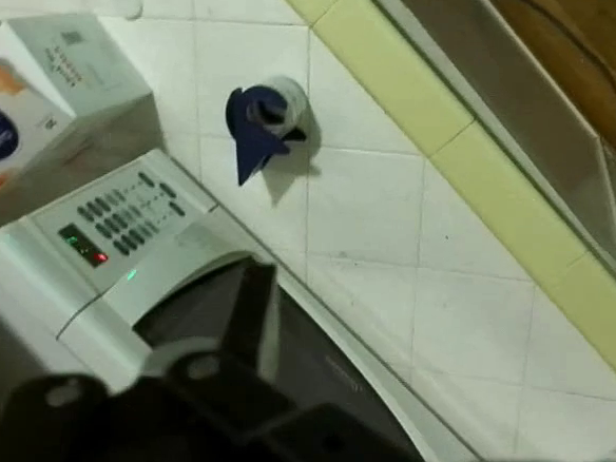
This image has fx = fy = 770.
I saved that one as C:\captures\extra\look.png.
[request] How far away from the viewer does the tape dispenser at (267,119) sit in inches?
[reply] 26.7 inches
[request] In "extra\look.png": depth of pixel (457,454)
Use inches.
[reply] 30.1 inches
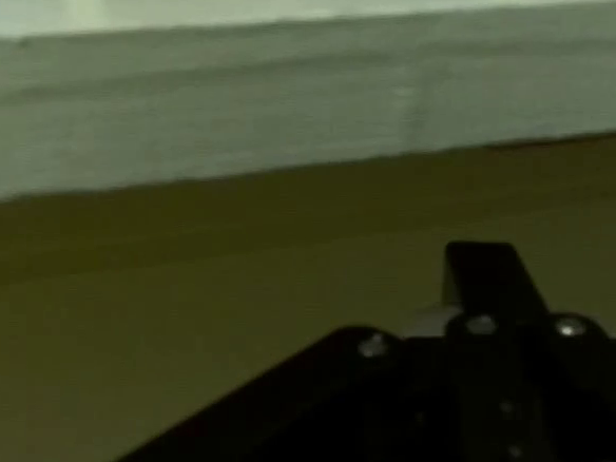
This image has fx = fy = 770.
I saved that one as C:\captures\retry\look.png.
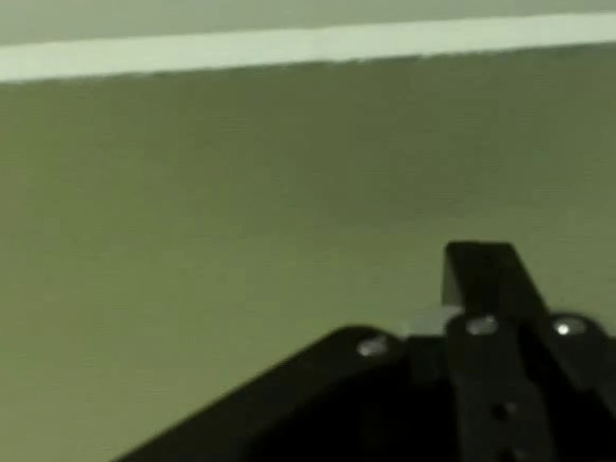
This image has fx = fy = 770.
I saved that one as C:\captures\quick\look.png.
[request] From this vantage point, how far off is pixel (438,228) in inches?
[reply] 6.6 inches
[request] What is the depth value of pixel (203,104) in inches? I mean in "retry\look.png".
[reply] 4.2 inches
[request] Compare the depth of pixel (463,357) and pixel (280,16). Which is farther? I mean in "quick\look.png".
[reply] Pixel (280,16)
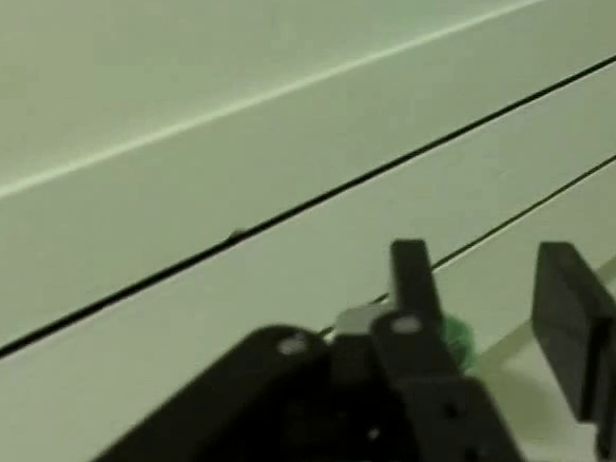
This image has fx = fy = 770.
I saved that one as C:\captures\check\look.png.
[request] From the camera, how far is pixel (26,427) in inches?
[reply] 9.5 inches
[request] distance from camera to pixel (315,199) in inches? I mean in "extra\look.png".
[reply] 29.1 inches
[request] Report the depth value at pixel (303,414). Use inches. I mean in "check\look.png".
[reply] 4.6 inches
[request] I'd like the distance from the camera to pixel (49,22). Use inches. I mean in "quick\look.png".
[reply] 13.9 inches
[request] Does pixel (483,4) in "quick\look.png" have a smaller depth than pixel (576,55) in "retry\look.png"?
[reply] No
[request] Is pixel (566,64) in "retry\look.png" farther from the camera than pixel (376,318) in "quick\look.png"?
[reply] No
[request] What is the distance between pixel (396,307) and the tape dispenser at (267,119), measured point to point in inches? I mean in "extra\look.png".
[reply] 8.8 inches
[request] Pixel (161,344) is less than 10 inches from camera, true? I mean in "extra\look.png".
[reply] No
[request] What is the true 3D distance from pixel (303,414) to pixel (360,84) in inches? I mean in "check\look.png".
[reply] 8.9 inches
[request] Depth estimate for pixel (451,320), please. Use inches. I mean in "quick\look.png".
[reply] 5.2 inches
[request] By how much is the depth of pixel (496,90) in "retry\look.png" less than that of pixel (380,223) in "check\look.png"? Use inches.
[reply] 8.1 inches
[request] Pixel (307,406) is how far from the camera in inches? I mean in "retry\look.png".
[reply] 4.1 inches
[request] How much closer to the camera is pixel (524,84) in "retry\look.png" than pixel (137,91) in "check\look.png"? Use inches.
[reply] 6.1 inches
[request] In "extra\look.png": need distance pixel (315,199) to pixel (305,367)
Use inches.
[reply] 6.4 inches
